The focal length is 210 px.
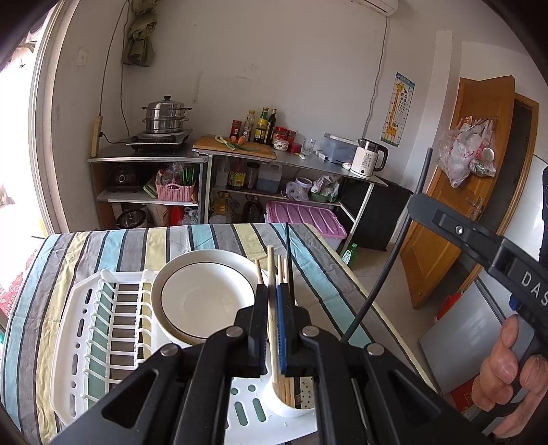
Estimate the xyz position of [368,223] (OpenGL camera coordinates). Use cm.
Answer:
(85.5, 10.3, -171.1)

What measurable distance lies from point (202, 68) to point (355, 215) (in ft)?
4.858

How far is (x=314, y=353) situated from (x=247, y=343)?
2.7cm

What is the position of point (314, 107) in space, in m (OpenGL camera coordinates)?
(0.311, 0.912, -1.278)

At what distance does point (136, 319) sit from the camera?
242 mm

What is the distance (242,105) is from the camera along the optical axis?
1.213 metres

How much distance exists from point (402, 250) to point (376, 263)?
1.484ft

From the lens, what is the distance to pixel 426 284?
125.0 cm

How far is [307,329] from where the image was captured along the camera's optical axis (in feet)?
0.259

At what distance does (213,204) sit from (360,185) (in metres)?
1.056

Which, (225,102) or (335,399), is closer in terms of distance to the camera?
(335,399)

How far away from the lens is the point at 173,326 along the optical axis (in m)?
0.193

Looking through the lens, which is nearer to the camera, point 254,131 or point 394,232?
point 254,131

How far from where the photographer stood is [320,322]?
0.324m

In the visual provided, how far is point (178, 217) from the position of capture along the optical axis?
1.318m

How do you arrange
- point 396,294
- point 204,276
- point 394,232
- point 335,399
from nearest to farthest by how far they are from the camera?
point 335,399 < point 204,276 < point 396,294 < point 394,232

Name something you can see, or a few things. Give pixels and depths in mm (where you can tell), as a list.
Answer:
- white cup (291, 401): 157 mm
- wooden chopstick (271, 308)
- rack (79, 329)

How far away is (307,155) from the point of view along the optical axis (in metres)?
1.341
